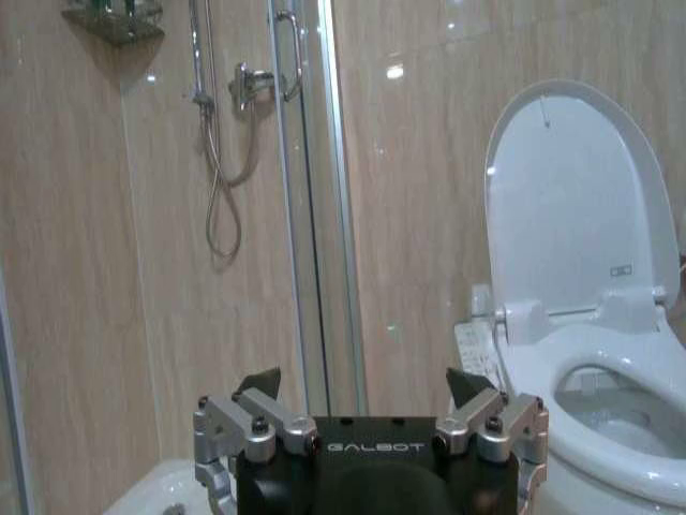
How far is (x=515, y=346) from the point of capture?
2.800 ft

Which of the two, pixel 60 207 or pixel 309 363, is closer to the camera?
pixel 309 363

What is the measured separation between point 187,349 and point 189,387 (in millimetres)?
114

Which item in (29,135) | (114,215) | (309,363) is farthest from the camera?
(114,215)

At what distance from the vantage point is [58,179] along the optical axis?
1.088m

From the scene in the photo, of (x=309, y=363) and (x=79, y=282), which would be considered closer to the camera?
(x=309, y=363)

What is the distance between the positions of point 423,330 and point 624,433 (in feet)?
1.871

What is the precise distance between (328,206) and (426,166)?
13.88 inches

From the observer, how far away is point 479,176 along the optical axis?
1.165 m

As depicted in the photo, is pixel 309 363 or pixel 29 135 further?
pixel 29 135

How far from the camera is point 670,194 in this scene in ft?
3.522

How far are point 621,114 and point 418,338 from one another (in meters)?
0.728

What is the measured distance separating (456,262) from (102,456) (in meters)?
1.284

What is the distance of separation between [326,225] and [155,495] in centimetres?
94.9

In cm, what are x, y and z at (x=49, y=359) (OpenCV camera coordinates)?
(-87.2, 21.7, 101.6)

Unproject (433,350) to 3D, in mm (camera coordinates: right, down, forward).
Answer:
(299, 229, 1207)

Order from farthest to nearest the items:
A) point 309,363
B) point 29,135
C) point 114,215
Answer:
point 114,215 > point 29,135 > point 309,363

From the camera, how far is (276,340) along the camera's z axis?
1.300 meters

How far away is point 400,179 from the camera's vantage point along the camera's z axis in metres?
1.214

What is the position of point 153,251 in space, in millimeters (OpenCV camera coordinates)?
(-758, -29, 1364)

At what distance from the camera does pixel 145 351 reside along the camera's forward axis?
1.373 meters

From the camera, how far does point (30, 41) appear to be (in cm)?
104.1

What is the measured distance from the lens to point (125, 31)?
127.3 centimetres
